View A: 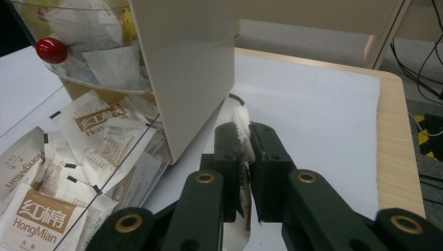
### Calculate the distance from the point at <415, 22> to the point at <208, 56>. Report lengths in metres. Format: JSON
{"value_m": 1.552}

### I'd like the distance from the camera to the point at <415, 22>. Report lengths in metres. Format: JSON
{"value_m": 1.235}

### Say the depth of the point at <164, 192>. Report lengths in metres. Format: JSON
{"value_m": 0.224}

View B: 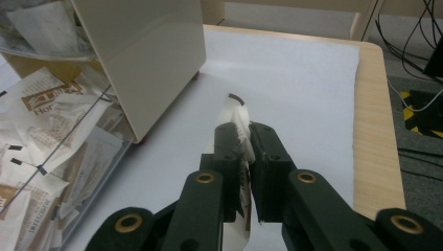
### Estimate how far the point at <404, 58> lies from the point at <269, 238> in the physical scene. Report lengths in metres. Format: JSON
{"value_m": 1.793}

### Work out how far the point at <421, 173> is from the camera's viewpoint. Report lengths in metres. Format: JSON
{"value_m": 0.906}

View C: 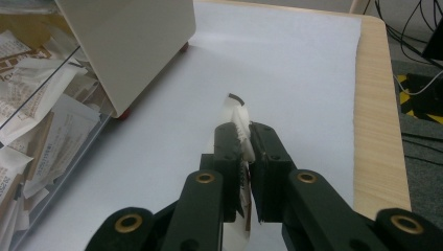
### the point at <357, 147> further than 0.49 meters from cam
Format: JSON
{"value": false}

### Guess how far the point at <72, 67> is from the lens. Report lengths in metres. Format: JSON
{"value_m": 0.148}

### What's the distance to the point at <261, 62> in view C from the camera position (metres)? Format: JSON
{"value_m": 0.265}

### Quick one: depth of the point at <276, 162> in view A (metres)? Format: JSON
{"value_m": 0.075}

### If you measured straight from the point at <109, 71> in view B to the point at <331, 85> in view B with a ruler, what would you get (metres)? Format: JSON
{"value_m": 0.254}

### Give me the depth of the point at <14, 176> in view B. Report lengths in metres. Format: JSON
{"value_m": 0.154}

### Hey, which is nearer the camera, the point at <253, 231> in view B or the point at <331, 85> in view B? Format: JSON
{"value": "point at <253, 231> in view B"}

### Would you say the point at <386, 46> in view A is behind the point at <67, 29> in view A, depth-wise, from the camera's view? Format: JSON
{"value": true}

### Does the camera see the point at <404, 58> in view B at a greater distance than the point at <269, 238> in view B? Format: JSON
{"value": true}

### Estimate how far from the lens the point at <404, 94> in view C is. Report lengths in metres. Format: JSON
{"value_m": 1.106}

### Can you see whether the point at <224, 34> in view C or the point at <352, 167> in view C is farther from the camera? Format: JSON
{"value": "point at <224, 34> in view C"}

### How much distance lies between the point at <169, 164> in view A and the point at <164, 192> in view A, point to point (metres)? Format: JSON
{"value_m": 0.027}

